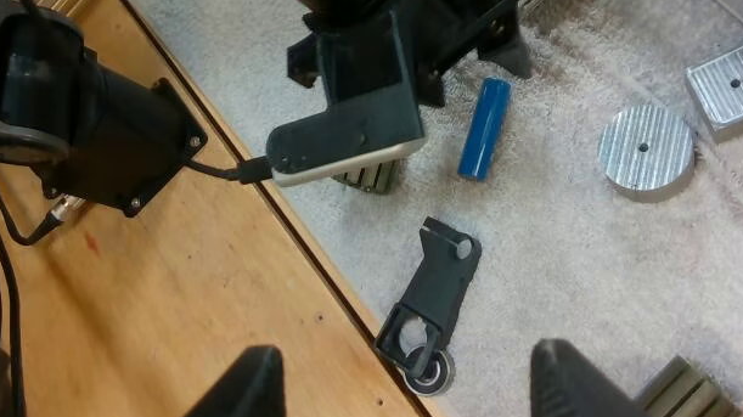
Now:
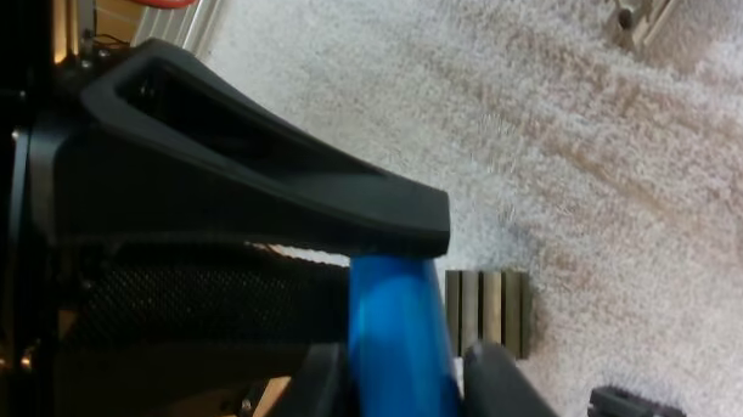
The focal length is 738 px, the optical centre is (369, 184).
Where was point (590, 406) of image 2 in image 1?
[422, 228]
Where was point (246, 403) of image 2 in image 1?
[135, 201]
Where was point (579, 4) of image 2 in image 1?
out of view
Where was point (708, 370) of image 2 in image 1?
[502, 217]
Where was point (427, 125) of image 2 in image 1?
hidden
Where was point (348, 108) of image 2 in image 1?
out of view
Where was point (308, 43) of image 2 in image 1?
out of view
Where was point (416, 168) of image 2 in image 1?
hidden
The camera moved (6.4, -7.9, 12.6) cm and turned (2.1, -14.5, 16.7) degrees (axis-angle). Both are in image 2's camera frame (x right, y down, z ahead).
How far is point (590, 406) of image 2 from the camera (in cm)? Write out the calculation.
Match in image 1: (422, 228)
Lens distortion: small
With the camera's turn undone = (422, 228) rotated by (-2.1, 14.5, -16.7) degrees = (631, 212)
Shift in y = 212 - 406 = -194 px
Pixels from centre = 212 - 184 = 28 px
Depth = (focal length * move down - pixels from centre * move ahead) / shift = (738 * (-7.9) - 28 * 12.6) / (-194) = (-5830.2 - 352.8) / (-194) = -6183 / (-194) = 31.9 cm
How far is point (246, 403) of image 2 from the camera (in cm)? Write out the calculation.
Match in image 1: (135, 201)
Lens distortion: small
With the camera's turn undone = (135, 201) rotated by (-2.1, 14.5, -16.7) degrees = (344, 264)
Shift in y = 264 - 403 = -139 px
Pixels from centre = 264 - 184 = 80 px
Depth = (focal length * move down - pixels from centre * move ahead) / shift = (738 * (-7.9) - 80 * 12.6) / (-139) = (-5830.2 - 1008) / (-139) = -6838.2 / (-139) = 49.2 cm
